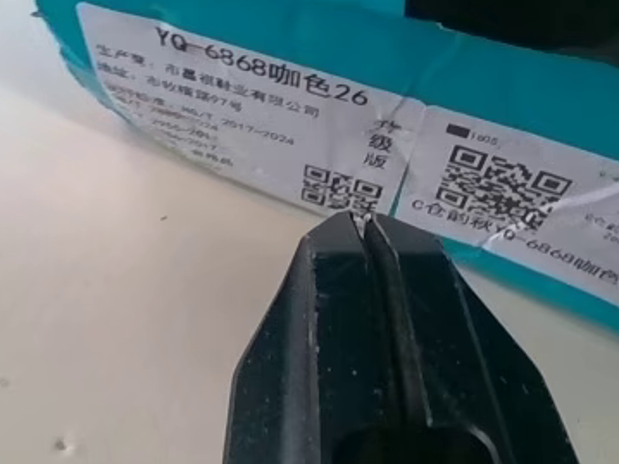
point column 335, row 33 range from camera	103 millimetres
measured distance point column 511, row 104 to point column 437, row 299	40 millimetres
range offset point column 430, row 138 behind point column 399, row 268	34 millimetres
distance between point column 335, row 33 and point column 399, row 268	43 millimetres
